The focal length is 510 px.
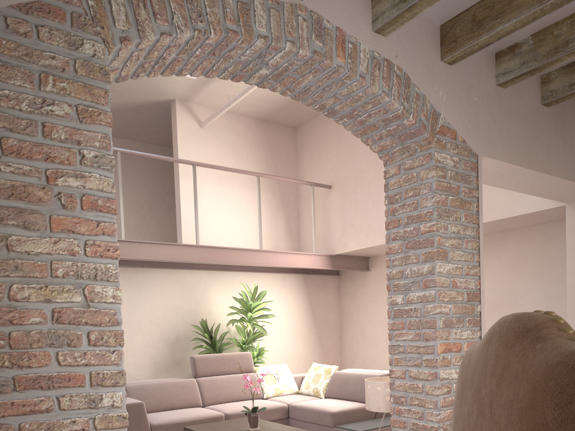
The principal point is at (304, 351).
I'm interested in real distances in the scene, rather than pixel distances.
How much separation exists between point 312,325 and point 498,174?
4.61m

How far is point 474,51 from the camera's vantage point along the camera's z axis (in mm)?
2797

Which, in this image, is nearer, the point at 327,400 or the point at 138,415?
the point at 138,415

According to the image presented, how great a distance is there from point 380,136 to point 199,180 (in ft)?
14.5

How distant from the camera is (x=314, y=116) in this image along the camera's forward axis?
7347 millimetres

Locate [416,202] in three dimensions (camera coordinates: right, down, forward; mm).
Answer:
(658, -876, 2987)

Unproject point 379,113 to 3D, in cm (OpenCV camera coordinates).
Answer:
(41, -130, 278)

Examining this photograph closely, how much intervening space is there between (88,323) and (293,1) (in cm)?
171

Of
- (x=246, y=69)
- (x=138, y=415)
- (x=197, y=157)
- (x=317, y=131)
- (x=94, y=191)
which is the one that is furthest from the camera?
(x=317, y=131)

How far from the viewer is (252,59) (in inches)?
92.9

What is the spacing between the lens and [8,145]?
164cm

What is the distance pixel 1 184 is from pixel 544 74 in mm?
3485

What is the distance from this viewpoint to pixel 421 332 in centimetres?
302

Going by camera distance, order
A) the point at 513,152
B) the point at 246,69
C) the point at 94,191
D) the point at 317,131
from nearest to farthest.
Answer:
the point at 94,191 → the point at 246,69 → the point at 513,152 → the point at 317,131

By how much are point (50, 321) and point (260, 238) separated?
4965 mm

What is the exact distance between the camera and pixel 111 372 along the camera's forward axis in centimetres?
184

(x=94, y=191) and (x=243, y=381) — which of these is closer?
(x=94, y=191)

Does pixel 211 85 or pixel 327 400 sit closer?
pixel 327 400

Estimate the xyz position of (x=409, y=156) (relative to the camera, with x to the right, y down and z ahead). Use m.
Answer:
(0.62, -1.16, 3.02)

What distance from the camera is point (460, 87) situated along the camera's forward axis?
9.84ft

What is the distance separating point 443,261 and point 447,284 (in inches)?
5.3

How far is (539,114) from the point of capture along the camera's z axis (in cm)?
352

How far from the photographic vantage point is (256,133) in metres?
7.37
